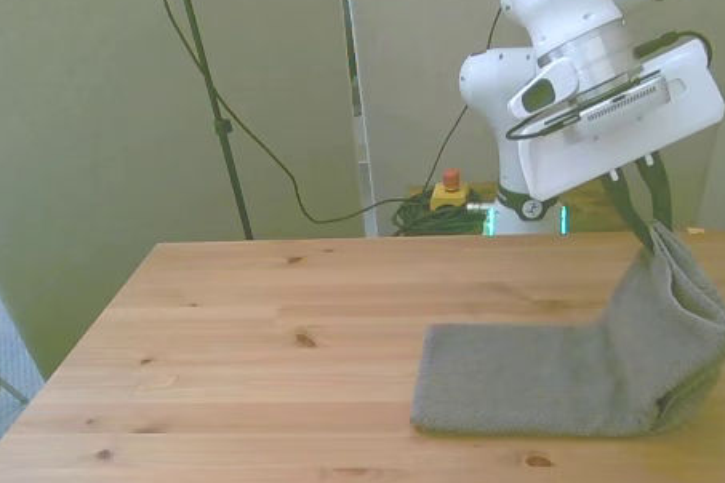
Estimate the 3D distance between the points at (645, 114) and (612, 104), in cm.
3.3
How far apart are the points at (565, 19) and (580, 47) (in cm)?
2.7
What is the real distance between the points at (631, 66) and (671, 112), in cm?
6.1
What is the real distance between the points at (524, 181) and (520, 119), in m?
0.060
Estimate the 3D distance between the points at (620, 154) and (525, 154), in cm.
9.0
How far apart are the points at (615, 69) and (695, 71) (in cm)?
8.1
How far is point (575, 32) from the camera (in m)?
0.557
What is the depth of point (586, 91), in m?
0.571
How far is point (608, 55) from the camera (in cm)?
56.0
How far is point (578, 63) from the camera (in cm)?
56.4
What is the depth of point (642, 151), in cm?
60.3
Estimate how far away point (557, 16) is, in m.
0.559
